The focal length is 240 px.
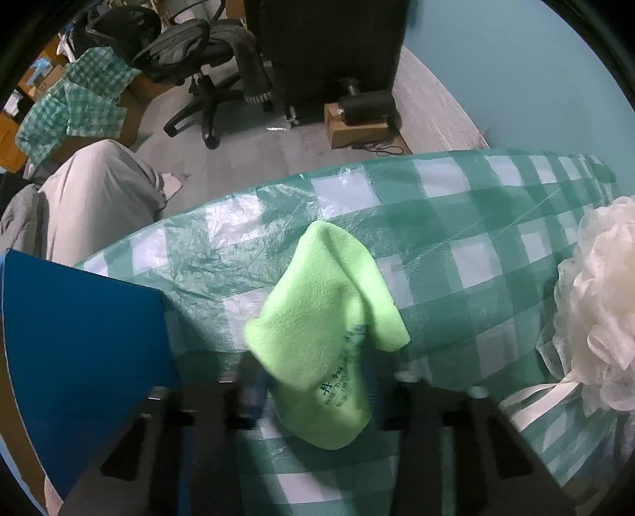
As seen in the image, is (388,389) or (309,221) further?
(309,221)

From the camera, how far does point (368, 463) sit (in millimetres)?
111

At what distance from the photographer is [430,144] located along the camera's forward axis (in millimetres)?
730

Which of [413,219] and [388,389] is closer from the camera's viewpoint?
[388,389]

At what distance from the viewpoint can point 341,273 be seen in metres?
0.111

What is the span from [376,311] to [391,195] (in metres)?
0.073

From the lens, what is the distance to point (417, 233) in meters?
0.136

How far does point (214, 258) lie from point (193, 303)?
3.1 cm

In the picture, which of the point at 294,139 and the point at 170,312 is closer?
the point at 170,312

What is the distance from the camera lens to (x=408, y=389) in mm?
72

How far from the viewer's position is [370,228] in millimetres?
138

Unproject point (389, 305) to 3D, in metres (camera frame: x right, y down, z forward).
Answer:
(0.037, 0.019, 0.118)

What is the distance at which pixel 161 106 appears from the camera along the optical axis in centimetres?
110.2

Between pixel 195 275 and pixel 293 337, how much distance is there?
83 mm

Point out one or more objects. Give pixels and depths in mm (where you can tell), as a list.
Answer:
- green checked tablecloth (457, 221): 137 mm
- grey-clad knee (95, 194)
- office chair (207, 52)
- lime-green cloth (317, 322): 99 mm
- small cardboard box (356, 130): 855 mm

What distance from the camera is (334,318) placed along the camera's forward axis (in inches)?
4.11

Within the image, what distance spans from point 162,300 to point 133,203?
905mm

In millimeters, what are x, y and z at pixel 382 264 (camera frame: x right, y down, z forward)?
(37, -2, 134)
